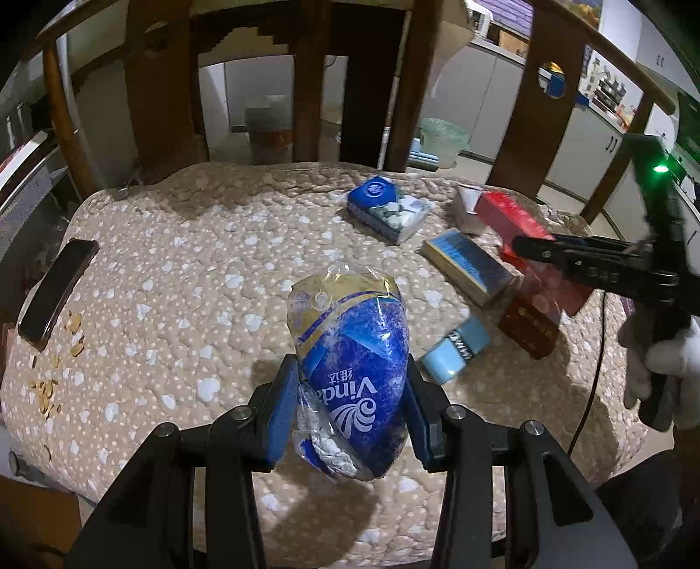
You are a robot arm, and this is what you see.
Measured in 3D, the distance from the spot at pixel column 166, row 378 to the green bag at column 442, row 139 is 1.376 m.
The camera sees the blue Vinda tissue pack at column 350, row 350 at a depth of 0.100 m.
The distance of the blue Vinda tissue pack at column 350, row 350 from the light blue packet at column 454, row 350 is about 0.107 m.
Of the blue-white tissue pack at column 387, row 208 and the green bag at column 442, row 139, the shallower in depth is the blue-white tissue pack.
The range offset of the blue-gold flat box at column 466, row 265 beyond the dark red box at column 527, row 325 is 0.039 m.
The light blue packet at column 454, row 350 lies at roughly 0.176 m from the camera.
